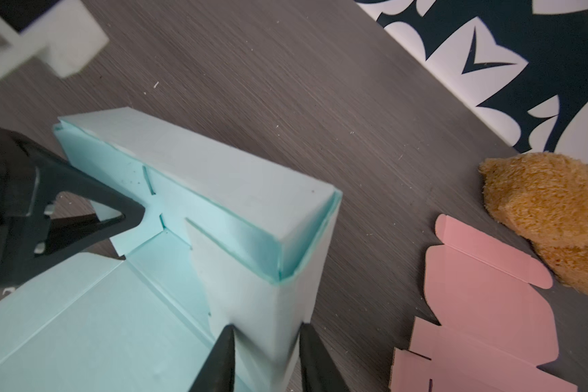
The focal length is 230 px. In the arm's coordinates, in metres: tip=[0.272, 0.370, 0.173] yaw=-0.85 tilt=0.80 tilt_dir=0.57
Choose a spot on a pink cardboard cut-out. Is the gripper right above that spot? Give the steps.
Pink cardboard cut-out: pixel (471, 360)
Where the gripper would land: (266, 335)
Offset right in the picture ~ 0.278 m
Offset up in the picture ~ -0.062 m
Picture right, in the arm's axes = (cos(yaw), sin(yaw)) = (cos(-0.85), sin(-0.85)) = (0.660, -0.751)
Picture up, in the arm's axes = (-sin(yaw), cos(yaw)) = (0.751, 0.660)
Move = offset right * picture right + offset up * picture up = 0.278 * (0.660, -0.751) + (-0.062) * (0.751, 0.660) = (0.137, -0.250) m
Goal = tip + move = (0.272, 0.370) + (0.137, -0.250) = (0.409, 0.120) m
Distance to move = sqrt(0.137**2 + (-0.250)**2) = 0.285 m
Lined up (within 0.02 m)? 0.285 >= 0.02, so no
